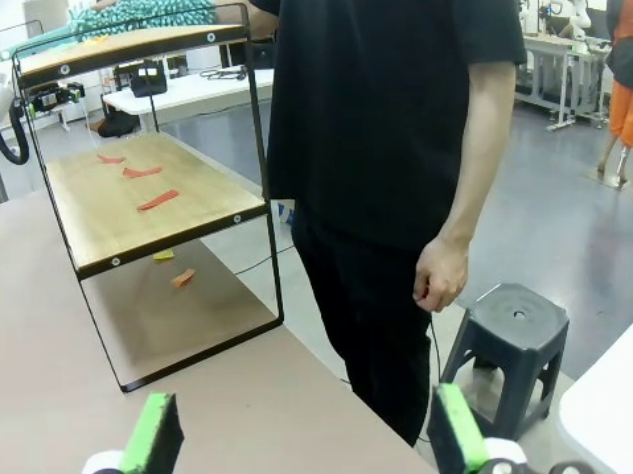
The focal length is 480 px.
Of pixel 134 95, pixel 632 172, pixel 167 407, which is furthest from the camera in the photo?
pixel 632 172

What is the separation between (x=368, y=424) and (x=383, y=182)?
1.052 ft

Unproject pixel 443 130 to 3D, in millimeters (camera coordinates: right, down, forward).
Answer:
(161, -135, 577)

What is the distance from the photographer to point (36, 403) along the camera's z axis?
0.454 m

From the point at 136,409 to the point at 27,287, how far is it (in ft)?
1.204

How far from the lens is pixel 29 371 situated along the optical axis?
1.641 feet

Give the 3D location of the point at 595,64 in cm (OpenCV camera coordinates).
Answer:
(258.8, -160.3, 367.3)

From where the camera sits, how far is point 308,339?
172.3 cm

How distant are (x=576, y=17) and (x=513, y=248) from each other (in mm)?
2761

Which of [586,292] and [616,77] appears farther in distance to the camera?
[616,77]

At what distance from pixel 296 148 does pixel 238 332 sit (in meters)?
0.310

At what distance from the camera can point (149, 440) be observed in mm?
109

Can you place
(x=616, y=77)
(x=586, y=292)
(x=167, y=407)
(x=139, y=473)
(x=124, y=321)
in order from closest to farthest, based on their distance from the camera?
1. (x=139, y=473)
2. (x=167, y=407)
3. (x=124, y=321)
4. (x=586, y=292)
5. (x=616, y=77)

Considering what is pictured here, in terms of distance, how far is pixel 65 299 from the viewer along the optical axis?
0.633 metres

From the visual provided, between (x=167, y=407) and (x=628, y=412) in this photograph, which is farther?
(x=628, y=412)

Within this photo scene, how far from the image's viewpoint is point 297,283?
6.796 ft

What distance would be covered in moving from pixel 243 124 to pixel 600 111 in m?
3.323

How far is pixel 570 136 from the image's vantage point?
11.496 feet

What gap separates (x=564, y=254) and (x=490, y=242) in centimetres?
37.4

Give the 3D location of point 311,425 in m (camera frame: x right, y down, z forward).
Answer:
(-0.003, 0.181, 0.432)

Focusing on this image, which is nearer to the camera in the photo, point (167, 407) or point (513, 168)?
point (167, 407)

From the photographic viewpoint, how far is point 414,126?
1.890 feet

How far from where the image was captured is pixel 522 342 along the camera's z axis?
42.79 inches
